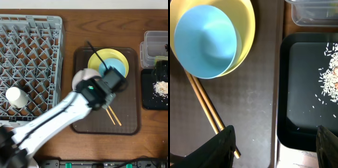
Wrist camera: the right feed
Comparing the round yellow plate at 245,23 and the slender wooden chopsticks at 206,108, the smaller distance from the camera belongs to the round yellow plate.
The camera sees the black tray at 301,102 at a depth of 10.5 inches.
The glossy light blue bowl at 206,39 appears at a camera distance of 12.3 inches.
The picture puts the spot at pixel 296,98 at a depth of 10.6 inches.
The spot at pixel 235,9 appears at a camera distance of 11.2 inches.
The camera sees the spot at pixel 223,33 at a depth of 11.8 inches.
The real-world distance between the glossy light blue bowl at 206,39 and the round yellow plate at 245,23 is approximately 3.5 inches.
